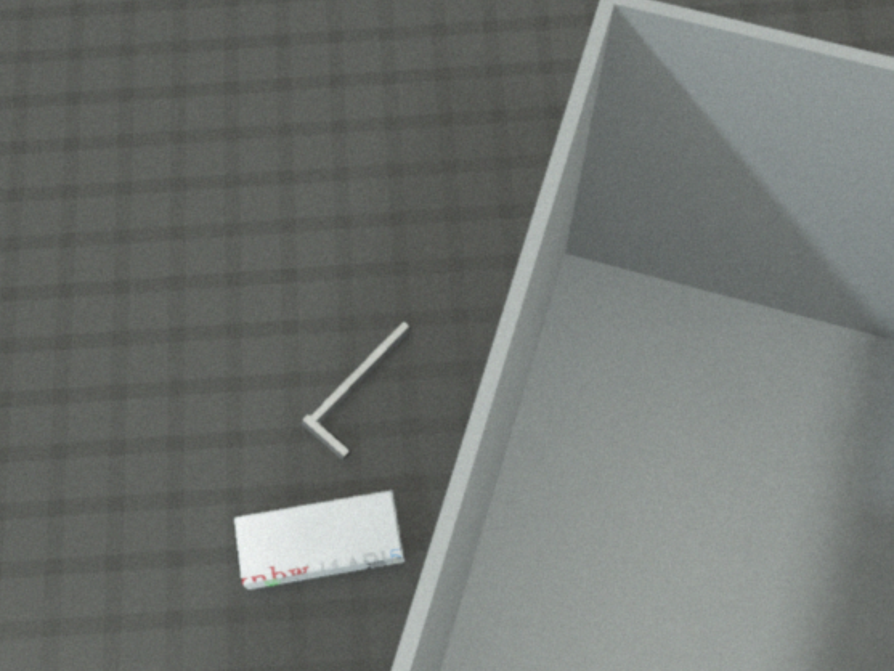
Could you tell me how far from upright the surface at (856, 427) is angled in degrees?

90

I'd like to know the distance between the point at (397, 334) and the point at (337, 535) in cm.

8.9

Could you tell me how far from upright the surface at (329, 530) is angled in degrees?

90

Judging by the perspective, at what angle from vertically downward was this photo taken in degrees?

23

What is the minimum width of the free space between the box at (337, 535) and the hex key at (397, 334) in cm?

1.9

